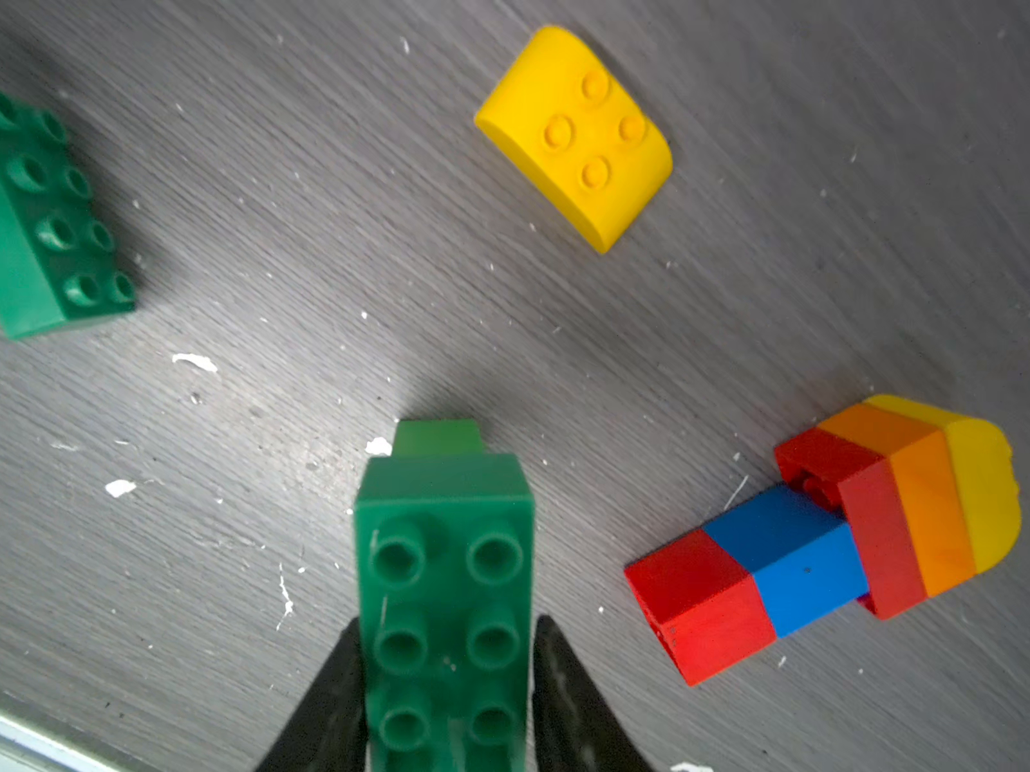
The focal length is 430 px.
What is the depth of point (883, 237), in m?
0.16
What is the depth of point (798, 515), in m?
0.16
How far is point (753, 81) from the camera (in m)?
0.15
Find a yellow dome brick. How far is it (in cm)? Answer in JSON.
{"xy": [577, 136], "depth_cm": 13.2}
